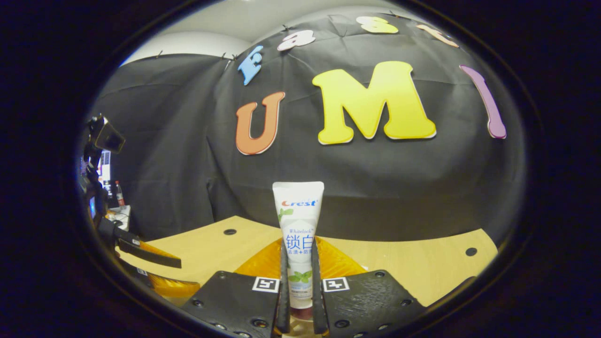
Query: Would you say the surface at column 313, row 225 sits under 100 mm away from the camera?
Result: No
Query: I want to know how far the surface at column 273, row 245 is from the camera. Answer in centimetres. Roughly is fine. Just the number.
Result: 12
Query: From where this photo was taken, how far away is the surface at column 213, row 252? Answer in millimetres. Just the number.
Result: 379
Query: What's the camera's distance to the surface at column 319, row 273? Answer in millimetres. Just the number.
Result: 71
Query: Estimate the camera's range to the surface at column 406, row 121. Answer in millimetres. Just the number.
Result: 355
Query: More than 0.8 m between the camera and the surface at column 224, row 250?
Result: No
